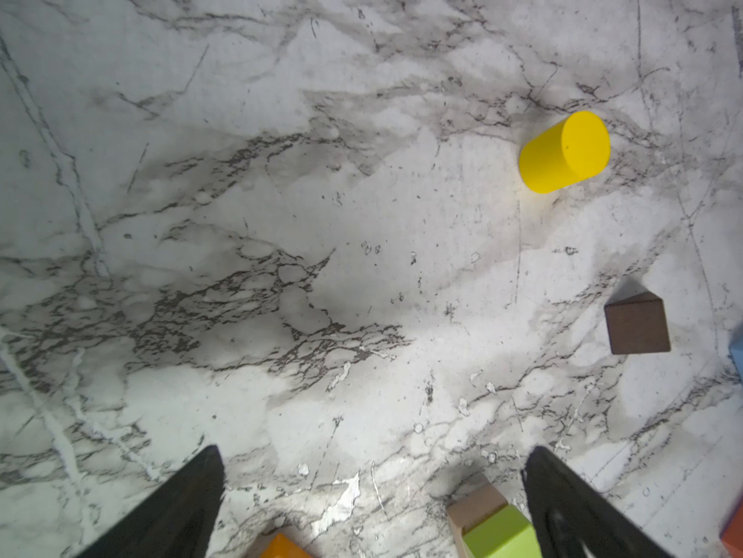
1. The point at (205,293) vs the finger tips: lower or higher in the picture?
higher
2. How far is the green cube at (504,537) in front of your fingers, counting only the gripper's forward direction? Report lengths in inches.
0.6
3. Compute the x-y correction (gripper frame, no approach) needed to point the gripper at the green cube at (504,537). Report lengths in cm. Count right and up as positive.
(+6.0, -7.0)
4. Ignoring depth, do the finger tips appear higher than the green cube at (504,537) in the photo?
yes
